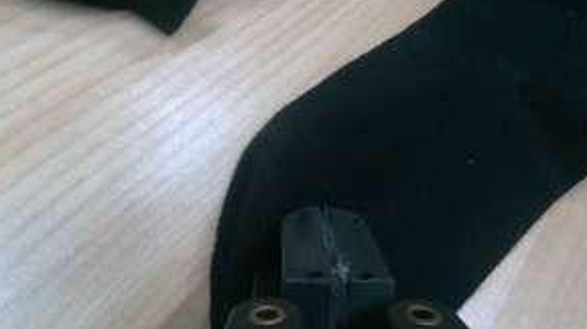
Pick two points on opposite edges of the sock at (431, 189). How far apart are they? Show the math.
Physical size: about 7.7 cm
Opposite edges: (348, 67), (489, 273)
Size in the image = sqrt((489 - 348)^2 + (273 - 67)^2) = 250 px
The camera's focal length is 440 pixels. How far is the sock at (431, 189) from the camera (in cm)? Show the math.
Distance = focal length * physical size / size in the image = 440 * 7.7 / 250 = 13.6 cm
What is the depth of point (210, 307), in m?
0.102
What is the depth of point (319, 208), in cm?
10.5
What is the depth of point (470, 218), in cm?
12.1
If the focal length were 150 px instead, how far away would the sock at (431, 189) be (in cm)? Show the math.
Distance = focal length * physical size / size in the image = 150 * 7.7 / 250 = 4.6 cm
